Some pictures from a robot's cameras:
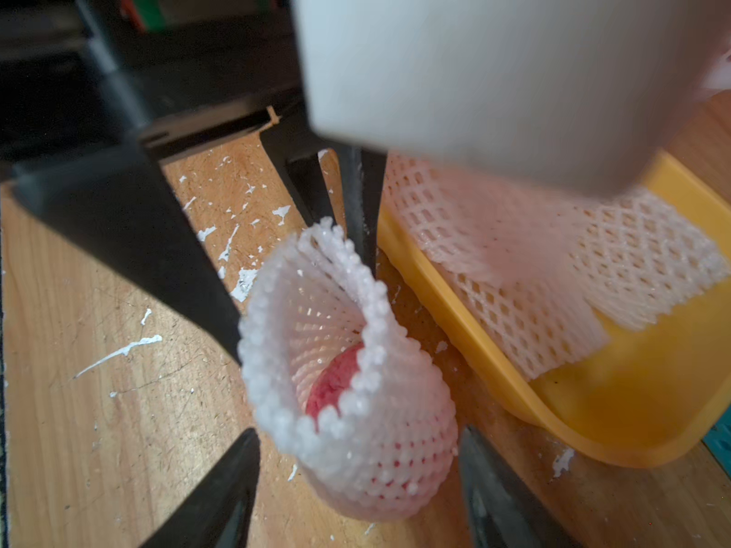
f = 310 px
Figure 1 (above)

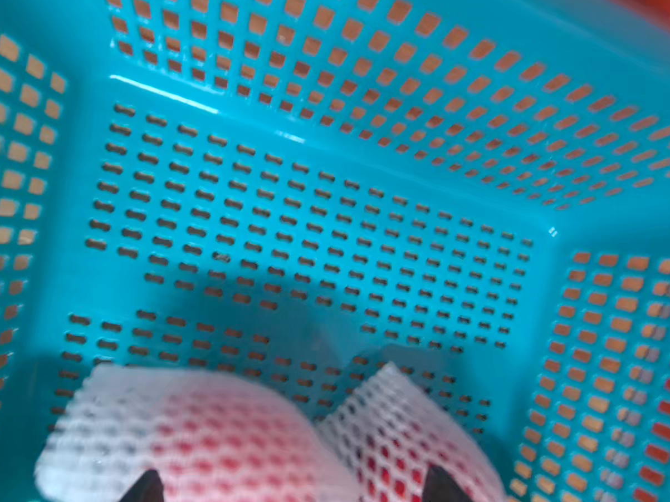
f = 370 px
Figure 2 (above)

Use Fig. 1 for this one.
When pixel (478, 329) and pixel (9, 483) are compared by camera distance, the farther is pixel (9, 483).
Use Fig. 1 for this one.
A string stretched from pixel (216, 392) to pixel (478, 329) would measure 0.156 m.
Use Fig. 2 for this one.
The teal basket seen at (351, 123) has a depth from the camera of 0.186 m.
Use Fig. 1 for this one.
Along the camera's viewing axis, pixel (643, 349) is 0.199 m out.
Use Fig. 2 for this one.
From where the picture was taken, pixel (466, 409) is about 0.243 m away.
